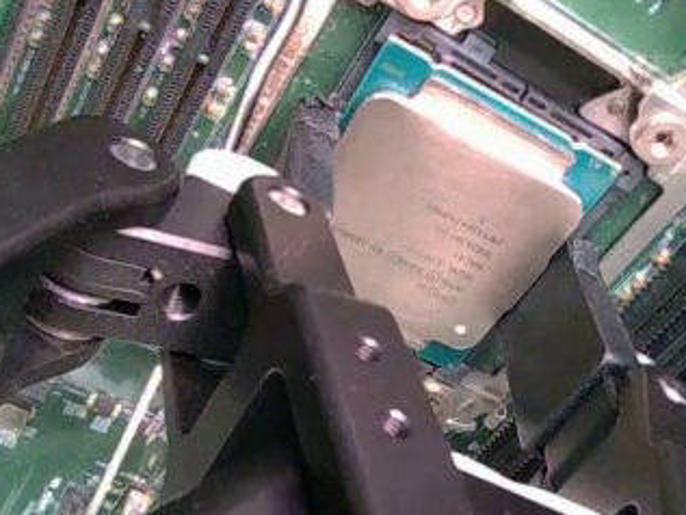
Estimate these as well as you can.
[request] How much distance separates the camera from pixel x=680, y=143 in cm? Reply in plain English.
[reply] It's about 13.8 centimeters away.
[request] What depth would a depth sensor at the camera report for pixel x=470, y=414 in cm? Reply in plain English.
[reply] Looks like 17.8 centimeters.
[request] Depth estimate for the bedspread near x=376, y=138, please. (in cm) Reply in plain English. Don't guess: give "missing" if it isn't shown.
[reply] missing
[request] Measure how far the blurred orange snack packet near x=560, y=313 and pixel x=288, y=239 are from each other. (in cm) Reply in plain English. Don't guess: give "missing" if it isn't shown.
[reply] missing
